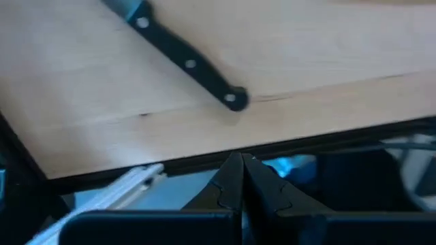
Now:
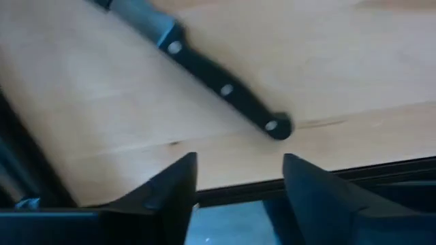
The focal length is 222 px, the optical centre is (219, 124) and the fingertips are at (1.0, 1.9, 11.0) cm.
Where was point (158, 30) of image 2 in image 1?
[126, 5]
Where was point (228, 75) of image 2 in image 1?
[191, 50]
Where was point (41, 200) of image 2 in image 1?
[6, 172]
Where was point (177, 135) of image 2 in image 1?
[146, 107]
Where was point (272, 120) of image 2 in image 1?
[230, 93]
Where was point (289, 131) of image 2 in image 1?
[245, 103]
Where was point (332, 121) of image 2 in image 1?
[282, 96]
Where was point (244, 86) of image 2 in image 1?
[206, 61]
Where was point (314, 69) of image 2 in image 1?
[266, 50]
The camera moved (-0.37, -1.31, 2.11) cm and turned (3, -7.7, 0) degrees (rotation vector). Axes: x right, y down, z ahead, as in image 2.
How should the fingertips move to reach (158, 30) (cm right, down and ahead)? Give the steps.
Match in image 1: (126, 5)
Lens distortion: small
Corrected for the turn = (126, 5) rotated by (-3, 7.7, 0) degrees = (161, 24)
Shift in y = 24 - 30 = -6 px, too small to triangulate
Estimated depth ≈ 13.0 cm
Right of the camera = (x - centre x) * depth / focal length = (158 - 219) * 13.0 / 222 = -3.6 cm
Down from the camera = (y - centre y) * depth / focal length = (30 - 124) * 13.0 / 222 = -5.5 cm
Offset = (right, down, depth) - fingertips = (-3.6, -5.5, 13.0) - (1.0, 1.9, 11.0) = (-4.6, -7.4, 2.0) cm
Between the fingers? no
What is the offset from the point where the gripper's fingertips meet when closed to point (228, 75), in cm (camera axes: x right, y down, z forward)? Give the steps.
Match in image 1: (191, 50)
Lens distortion: small
Corrected for the turn = (191, 50) rotated by (-3, 7.7, 0) degrees = (221, 63)
Shift in y = 63 - 75 = -12 px
Pixels from centre = 63 - 124 = -61 px
Depth = (focal length * move down - pixels from centre * move ahead) / shift = (222 * (-1.31) - (-61) * 2.11) / (-12) = (-290.82 - (-128.71)) / (-12) = -162.11 / (-12) = 13.5 cm
Right of the camera = (x - centre x) * depth / focal length = (228 - 219) * 13.5 / 222 = 0.5 cm
Down from the camera = (y - centre y) * depth / focal length = (75 - 124) * 13.5 / 222 = -3.0 cm
Offset = (right, down, depth) - fingertips = (0.5, -3.0, 13.5) - (1.0, 1.9, 11.0) = (-0.5, -4.9, 2.5) cm
Between the fingers? no
